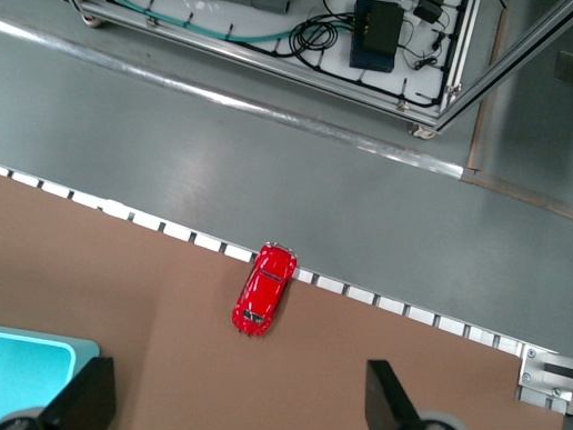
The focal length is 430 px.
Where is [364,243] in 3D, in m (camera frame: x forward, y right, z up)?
(1.317, 0.237, -0.088)

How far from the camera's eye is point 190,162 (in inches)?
51.54

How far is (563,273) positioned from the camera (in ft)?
4.484

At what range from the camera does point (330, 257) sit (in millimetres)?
1298

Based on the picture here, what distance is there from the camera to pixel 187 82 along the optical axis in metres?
1.353

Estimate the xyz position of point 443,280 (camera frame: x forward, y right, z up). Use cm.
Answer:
(132.1, 47.7, -19.9)

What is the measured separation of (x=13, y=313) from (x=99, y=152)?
0.895 m

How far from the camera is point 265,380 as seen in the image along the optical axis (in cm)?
50.1

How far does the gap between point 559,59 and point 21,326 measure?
1760 millimetres

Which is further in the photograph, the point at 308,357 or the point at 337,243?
the point at 337,243

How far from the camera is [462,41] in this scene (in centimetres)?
134.3

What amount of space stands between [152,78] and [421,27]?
2.831ft

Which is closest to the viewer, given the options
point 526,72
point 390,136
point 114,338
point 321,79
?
point 114,338

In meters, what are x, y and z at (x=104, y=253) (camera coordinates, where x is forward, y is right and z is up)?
(0.509, -0.218, -0.047)

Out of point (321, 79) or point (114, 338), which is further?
point (321, 79)

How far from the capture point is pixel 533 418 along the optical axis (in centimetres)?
52.5

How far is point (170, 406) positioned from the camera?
1.591 ft

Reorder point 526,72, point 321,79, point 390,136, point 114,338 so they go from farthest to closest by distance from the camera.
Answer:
point 526,72 > point 390,136 > point 321,79 > point 114,338

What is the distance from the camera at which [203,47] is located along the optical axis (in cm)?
125.7

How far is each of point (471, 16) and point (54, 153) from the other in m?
1.366

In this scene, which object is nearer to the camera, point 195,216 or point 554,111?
point 195,216

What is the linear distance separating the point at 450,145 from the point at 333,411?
44.09 inches

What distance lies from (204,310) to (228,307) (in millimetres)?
28
